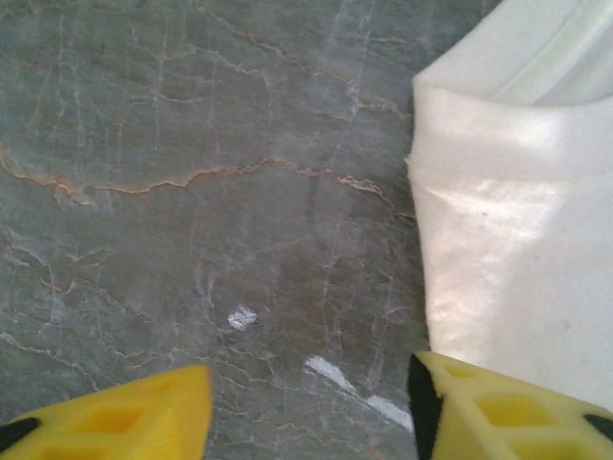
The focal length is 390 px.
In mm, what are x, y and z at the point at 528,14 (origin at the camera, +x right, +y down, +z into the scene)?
(68, -66, 118)

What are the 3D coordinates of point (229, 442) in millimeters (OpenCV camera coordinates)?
(-30, 82, 146)

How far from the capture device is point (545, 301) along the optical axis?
121 millimetres

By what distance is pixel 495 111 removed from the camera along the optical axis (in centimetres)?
12.1

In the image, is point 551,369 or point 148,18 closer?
point 551,369

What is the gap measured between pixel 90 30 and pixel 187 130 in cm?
5.8

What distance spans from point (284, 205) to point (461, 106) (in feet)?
0.219

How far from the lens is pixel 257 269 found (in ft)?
0.460

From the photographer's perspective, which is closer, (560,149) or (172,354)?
(560,149)

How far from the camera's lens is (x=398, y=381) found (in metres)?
0.132

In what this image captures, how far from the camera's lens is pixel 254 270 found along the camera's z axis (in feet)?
0.460

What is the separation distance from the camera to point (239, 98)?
0.138 meters

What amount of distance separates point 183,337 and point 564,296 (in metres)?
0.133

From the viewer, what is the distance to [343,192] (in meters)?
0.132

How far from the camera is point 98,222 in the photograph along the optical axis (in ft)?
0.502

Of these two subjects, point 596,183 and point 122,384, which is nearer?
point 596,183

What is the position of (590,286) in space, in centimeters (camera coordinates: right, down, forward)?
(8.7, 1.7, 11.8)

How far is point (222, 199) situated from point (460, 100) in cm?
8.8

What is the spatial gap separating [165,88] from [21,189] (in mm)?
78

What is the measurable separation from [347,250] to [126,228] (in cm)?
8.7

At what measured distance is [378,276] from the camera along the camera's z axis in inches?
5.17
